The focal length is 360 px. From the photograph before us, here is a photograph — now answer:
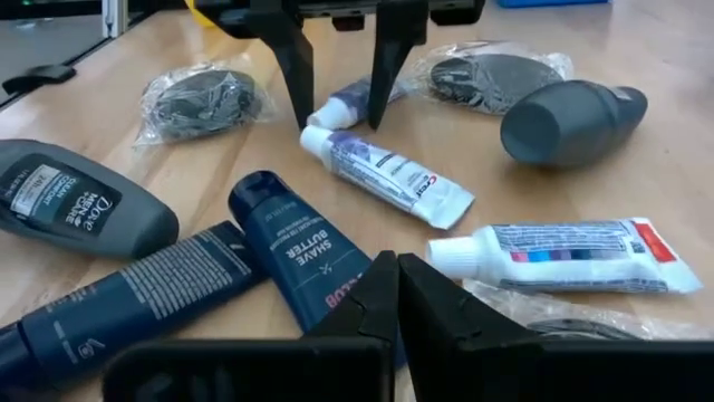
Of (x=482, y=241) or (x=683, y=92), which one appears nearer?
(x=482, y=241)

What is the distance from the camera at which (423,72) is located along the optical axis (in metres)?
0.311

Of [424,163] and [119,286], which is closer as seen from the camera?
[119,286]

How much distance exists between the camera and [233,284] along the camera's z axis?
15.2cm

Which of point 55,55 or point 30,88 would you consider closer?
point 30,88

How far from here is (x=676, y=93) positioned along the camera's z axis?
258 mm

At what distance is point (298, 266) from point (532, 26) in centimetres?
37.5

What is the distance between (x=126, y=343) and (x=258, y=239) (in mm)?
60

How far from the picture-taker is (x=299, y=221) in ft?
0.505

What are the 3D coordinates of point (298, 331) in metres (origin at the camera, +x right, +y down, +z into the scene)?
(-0.023, 0.049, 0.143)

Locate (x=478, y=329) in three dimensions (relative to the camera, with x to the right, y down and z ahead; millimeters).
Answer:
(20, 21, 61)

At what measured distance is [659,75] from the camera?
27.9 cm

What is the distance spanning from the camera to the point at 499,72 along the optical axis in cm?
26.1

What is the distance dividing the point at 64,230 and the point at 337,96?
167 mm

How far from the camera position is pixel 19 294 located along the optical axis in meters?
0.165

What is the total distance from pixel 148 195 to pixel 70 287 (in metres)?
0.053

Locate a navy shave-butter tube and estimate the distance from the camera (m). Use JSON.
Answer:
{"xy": [297, 262], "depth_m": 0.144}

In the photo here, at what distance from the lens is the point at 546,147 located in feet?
0.574
